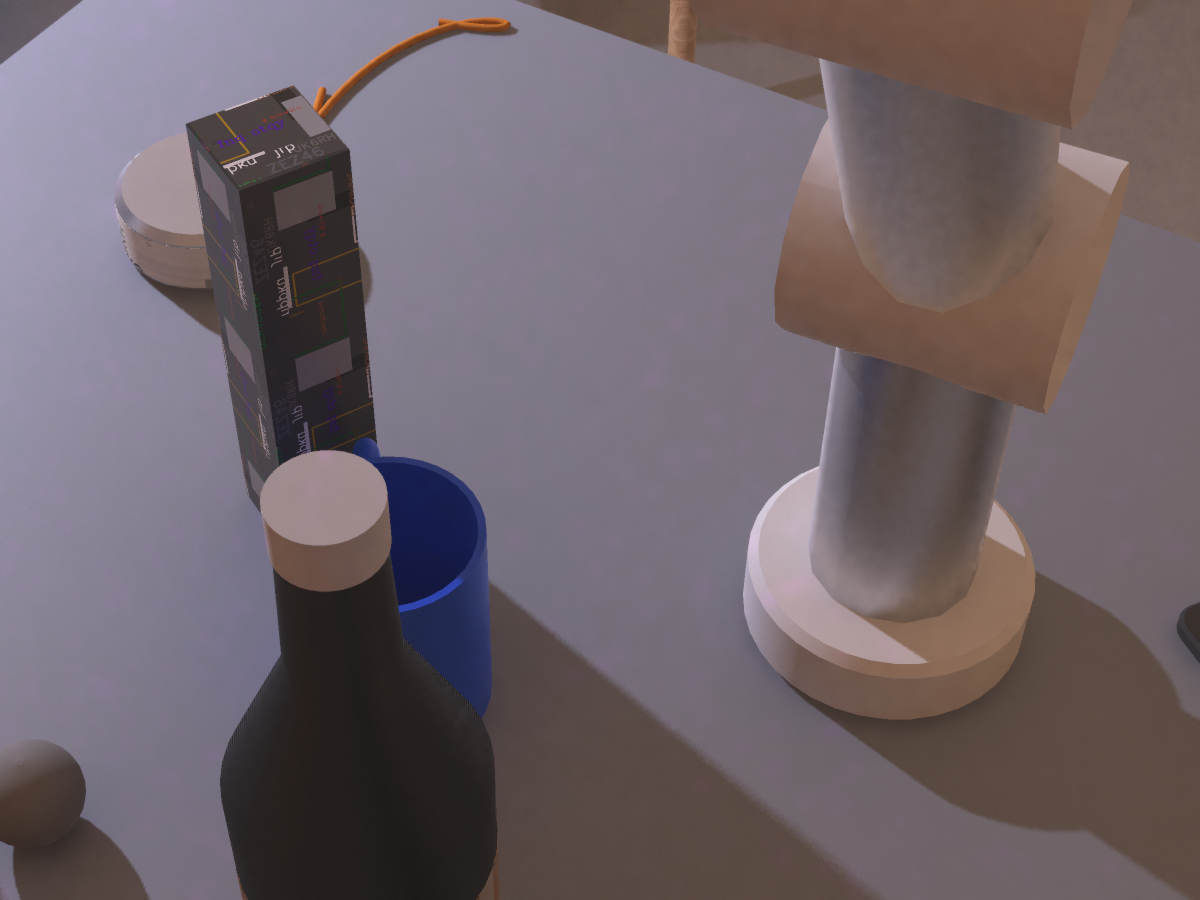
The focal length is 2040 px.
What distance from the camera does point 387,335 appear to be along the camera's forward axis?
3.115 feet

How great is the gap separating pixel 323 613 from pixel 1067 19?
0.723 feet

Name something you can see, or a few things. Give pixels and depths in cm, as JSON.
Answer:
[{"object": "box", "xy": [284, 279], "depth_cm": 74.8}, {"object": "ball", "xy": [38, 793], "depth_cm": 73.6}]

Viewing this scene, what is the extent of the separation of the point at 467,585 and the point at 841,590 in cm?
15.5

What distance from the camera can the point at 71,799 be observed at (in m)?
0.745

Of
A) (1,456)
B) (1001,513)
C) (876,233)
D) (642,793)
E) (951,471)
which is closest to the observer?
(876,233)

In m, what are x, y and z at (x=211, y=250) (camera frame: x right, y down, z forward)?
(-0.147, -0.075, 0.771)

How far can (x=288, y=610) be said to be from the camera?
1.630 feet

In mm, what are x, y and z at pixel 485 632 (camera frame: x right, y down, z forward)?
(-43, 69, 775)

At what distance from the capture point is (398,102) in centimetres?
106.7

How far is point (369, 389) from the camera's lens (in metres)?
0.813

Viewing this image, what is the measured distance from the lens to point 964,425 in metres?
0.716

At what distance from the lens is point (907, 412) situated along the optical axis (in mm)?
712

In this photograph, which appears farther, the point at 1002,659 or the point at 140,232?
the point at 140,232

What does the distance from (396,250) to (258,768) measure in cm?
48.5

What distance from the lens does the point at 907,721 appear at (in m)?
0.807

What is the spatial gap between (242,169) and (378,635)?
264 millimetres

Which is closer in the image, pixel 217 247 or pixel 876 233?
pixel 876 233
